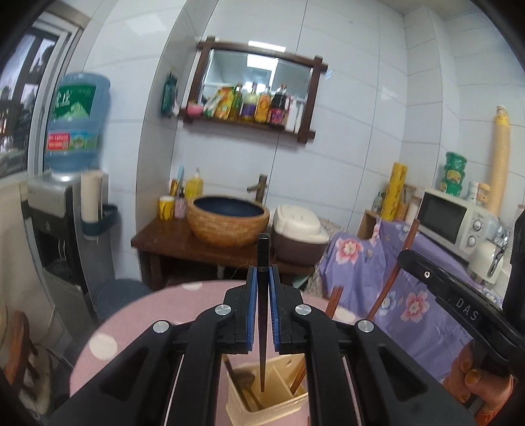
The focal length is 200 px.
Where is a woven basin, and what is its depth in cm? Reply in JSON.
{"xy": [226, 223], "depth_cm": 75.6}
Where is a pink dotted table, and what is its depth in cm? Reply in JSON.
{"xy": [138, 321], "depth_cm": 36.5}
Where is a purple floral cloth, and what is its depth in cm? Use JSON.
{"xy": [410, 295], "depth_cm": 69.7}
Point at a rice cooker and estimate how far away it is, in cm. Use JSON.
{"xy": [299, 233], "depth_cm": 73.6}
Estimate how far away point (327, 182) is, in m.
1.189
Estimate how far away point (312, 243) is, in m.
0.743
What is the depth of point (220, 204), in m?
1.037
